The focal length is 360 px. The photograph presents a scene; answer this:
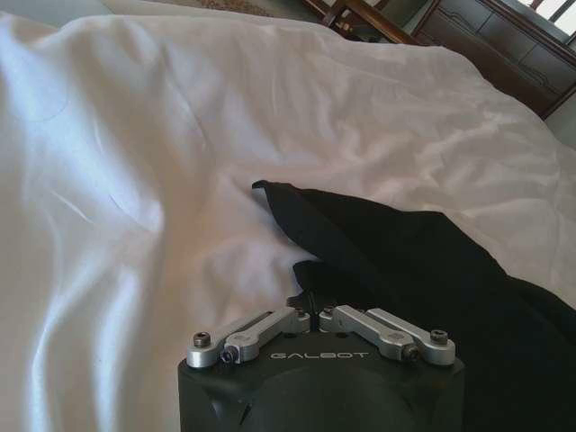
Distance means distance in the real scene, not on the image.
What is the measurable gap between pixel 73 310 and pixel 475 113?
0.915 meters

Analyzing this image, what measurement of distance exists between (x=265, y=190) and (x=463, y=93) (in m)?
0.916

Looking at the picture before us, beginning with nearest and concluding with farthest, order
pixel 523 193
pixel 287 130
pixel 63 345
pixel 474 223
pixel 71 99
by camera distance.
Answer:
pixel 63 345 → pixel 71 99 → pixel 287 130 → pixel 474 223 → pixel 523 193

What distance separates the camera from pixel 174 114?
0.248 meters

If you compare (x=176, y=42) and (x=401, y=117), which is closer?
(x=176, y=42)

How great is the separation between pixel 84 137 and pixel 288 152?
0.541 feet

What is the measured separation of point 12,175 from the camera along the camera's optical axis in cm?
17.3

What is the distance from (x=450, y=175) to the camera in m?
0.466

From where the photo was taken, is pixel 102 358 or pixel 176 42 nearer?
pixel 102 358

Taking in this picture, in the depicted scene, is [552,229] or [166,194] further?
[552,229]

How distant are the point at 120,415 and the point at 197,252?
3.60 inches

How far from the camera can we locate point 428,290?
273mm

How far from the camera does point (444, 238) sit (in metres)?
0.302

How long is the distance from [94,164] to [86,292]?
0.071 metres

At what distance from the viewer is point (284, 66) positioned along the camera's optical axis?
0.365 meters

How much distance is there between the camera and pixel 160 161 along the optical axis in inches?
8.83

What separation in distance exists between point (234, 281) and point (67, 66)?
0.156 metres

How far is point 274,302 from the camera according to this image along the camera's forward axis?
20.8 centimetres

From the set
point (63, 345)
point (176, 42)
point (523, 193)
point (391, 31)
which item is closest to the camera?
point (63, 345)

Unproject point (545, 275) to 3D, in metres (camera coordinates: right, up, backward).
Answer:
(0.282, -0.061, -0.388)

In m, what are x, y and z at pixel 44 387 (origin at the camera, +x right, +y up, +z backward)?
(-0.089, -0.060, -0.128)

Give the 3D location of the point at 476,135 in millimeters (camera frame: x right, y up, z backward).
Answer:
(343, 157, -649)

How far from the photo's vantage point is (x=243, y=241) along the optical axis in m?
0.226
